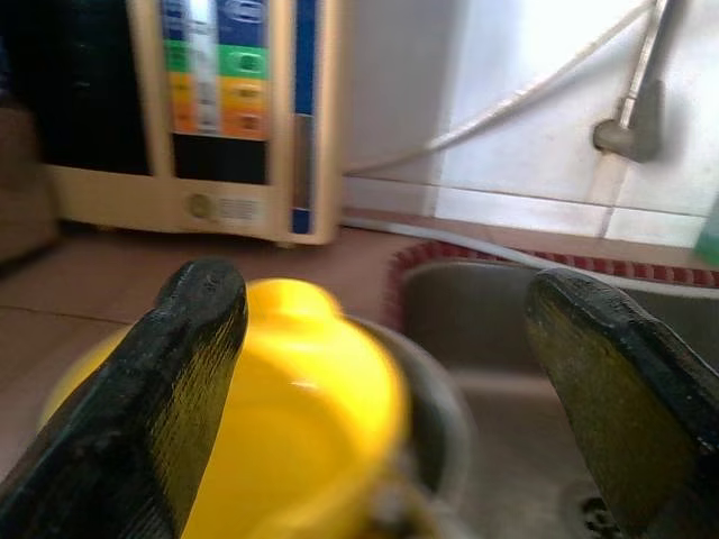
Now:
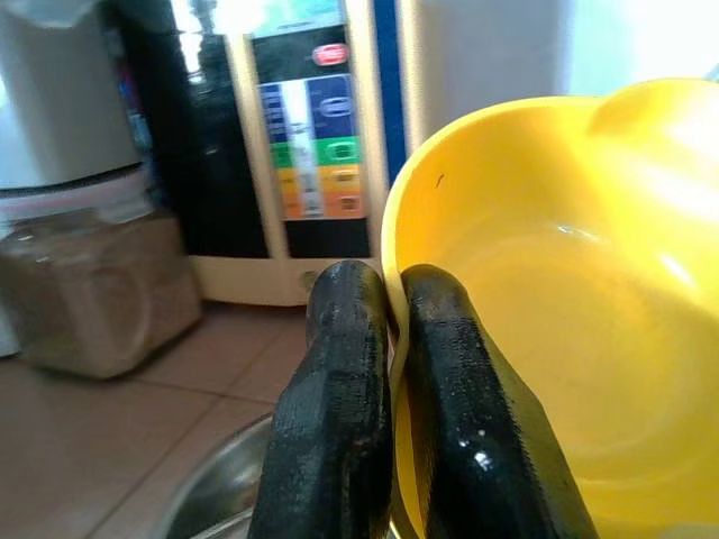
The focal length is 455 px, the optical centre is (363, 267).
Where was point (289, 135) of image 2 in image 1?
[187, 34]
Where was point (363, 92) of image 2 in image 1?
[278, 1]
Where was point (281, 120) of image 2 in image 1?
[179, 15]
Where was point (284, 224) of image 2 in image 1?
[172, 137]
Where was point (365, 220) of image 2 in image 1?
[265, 144]
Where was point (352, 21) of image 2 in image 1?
out of view
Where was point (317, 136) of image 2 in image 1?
[220, 41]
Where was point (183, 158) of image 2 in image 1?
[43, 40]
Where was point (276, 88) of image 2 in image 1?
out of view
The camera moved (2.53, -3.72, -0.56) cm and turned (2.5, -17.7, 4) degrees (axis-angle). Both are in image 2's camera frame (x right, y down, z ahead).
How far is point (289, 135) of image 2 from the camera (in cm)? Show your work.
Same point in image 1: (187, 34)
Lens distortion: small
With the camera's turn undone = (187, 34) rotated by (-2.5, 17.7, -4) degrees = (324, 81)
Disparity in y = 81 - 135 = -54 px
Pixels from centre = 81 - 267 = -186 px
Depth = (focal length * move down - pixels from centre * move ahead) / disparity = (455 * (-3.72) - (-186) * (-0.56)) / (-54) = (-1692.6 - 104.16) / (-54) = -1796.76 / (-54) = 33.3 cm
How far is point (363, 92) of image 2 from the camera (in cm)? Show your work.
Same point in image 1: (278, 1)
Lens distortion: small
With the camera's turn undone = (278, 1) rotated by (-2.5, 17.7, -4) degrees = (403, 32)
Disparity in y = 32 - 92 = -60 px
Pixels from centre = 32 - 267 = -235 px
Depth = (focal length * move down - pixels from centre * move ahead) / disparity = (455 * (-3.72) - (-235) * (-0.56)) / (-60) = (-1692.6 - 131.6) / (-60) = -1824.2 / (-60) = 30.4 cm
